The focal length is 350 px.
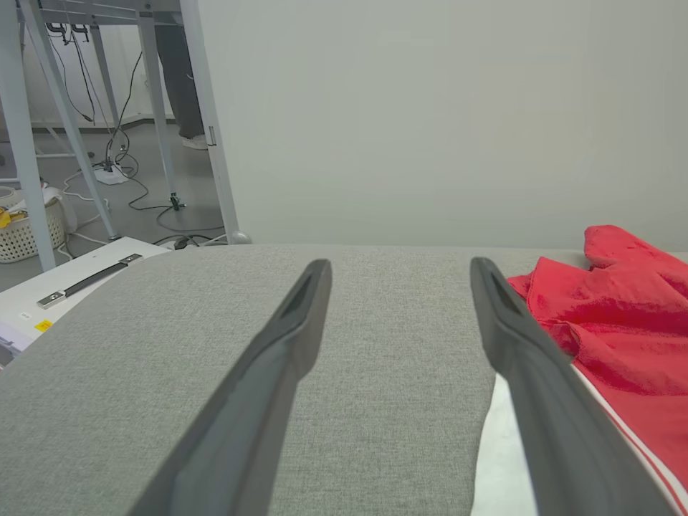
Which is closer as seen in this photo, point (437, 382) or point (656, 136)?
point (437, 382)

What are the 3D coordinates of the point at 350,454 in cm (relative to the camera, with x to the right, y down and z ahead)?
(0.4, 11.4, 20.8)

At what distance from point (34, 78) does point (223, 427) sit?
2.787 metres

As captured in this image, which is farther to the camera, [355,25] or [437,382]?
[355,25]

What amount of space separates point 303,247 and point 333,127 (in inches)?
9.62

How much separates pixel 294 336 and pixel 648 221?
28.96 inches

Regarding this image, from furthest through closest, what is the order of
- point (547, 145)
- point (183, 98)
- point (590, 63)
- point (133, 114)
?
1. point (133, 114)
2. point (183, 98)
3. point (547, 145)
4. point (590, 63)

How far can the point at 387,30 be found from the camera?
0.482 m

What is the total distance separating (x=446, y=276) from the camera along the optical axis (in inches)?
14.08

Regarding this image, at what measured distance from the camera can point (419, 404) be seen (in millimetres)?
230

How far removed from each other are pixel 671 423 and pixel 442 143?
0.464 m

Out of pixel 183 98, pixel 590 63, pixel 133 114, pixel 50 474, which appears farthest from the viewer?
pixel 133 114

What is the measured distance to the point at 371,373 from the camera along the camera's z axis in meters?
0.254

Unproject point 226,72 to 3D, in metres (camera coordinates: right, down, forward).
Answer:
(-0.182, -0.290, 0.555)

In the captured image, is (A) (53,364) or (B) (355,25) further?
(B) (355,25)

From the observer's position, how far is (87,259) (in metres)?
0.767

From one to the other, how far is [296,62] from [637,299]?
1.745ft

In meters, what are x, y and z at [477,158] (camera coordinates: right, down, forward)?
(0.222, -0.167, 0.554)

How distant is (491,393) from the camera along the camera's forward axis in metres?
0.232

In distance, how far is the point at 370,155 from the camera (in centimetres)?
58.4

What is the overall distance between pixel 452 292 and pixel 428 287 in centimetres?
2.4

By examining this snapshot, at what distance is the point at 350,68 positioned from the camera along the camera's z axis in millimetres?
518

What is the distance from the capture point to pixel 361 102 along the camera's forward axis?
0.542m
